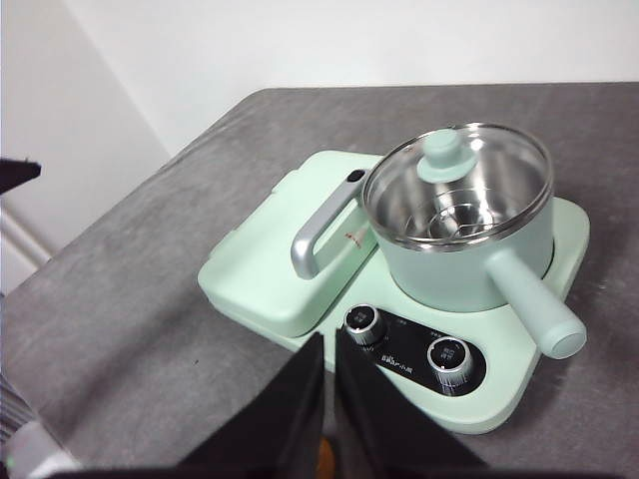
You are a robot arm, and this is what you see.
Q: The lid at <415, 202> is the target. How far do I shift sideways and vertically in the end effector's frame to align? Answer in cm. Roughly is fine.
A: Right 8 centimeters, down 5 centimeters
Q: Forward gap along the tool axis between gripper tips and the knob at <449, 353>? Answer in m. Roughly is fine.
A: ~0.19 meters
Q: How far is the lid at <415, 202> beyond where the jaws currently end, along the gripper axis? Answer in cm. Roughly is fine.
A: ~30 centimeters
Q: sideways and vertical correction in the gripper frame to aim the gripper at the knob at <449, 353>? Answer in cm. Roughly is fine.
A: Right 9 centimeters, down 14 centimeters
